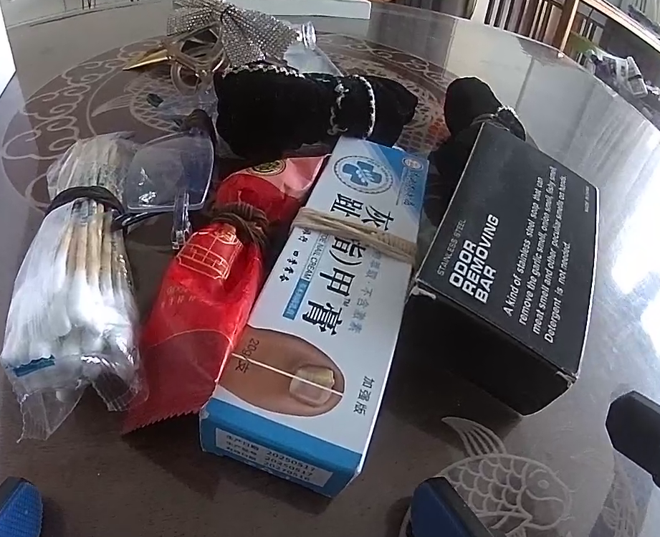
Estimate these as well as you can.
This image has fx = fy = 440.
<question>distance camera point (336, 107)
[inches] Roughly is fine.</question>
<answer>7</answer>
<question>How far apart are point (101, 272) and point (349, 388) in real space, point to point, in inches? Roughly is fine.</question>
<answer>3</answer>
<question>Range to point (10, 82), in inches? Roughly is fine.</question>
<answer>11</answer>
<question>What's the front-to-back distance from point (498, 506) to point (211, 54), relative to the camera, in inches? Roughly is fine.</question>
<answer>4</answer>
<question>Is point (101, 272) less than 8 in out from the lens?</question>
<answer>Yep.</answer>
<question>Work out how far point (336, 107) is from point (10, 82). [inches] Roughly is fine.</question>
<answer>12</answer>
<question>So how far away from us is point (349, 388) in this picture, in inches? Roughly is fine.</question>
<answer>4</answer>
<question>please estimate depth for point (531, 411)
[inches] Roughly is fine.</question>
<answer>5</answer>
